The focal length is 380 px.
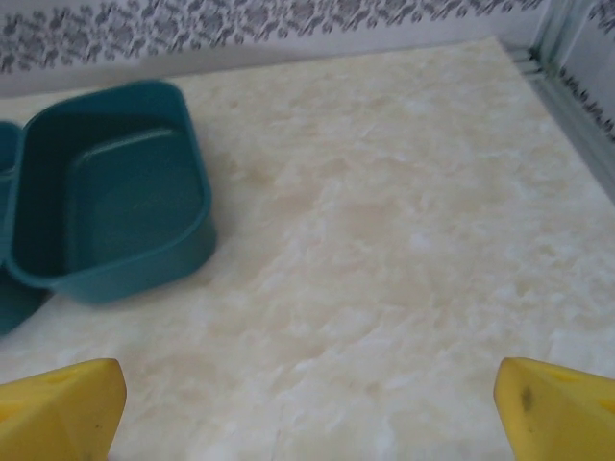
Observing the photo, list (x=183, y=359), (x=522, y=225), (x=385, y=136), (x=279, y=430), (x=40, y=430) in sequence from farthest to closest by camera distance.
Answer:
(x=385, y=136) > (x=522, y=225) > (x=183, y=359) > (x=279, y=430) > (x=40, y=430)

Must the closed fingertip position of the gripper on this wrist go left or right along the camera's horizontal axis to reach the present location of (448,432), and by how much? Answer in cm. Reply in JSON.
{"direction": "right", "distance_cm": 9.4}

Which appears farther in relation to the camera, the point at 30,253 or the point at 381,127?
the point at 381,127

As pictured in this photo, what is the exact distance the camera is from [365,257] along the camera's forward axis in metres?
0.339

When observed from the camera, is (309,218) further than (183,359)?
Yes

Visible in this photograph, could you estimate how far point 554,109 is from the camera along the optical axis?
18.33 inches

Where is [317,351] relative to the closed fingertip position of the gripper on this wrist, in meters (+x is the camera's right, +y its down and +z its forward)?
(0.007, 0.056, 0.200)

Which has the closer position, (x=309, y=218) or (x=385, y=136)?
(x=309, y=218)

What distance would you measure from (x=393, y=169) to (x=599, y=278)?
0.667 feet

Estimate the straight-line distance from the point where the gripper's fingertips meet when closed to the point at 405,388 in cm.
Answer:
20.6

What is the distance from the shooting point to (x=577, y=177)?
37.0cm

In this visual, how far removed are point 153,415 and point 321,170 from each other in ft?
0.893

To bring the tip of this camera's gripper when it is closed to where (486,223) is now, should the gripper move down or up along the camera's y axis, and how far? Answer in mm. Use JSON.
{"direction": "up", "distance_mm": 46}

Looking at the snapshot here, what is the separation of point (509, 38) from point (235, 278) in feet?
1.665

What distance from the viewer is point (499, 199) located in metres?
0.363

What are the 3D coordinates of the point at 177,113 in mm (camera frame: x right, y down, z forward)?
(-149, -138, 431)

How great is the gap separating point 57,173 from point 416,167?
0.384m

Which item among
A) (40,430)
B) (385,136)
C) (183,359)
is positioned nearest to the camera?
(40,430)

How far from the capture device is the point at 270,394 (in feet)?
0.912

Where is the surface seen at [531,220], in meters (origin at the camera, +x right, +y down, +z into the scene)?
(0.206, -0.013, 0.345)

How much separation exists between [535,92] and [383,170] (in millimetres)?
255

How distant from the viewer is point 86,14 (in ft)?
1.538

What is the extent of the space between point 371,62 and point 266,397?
0.443 meters

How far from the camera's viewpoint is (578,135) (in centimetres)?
43.5

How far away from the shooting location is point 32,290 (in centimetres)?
32.1

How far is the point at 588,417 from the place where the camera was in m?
0.065

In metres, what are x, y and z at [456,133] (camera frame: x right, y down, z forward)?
(0.167, -0.114, 0.422)
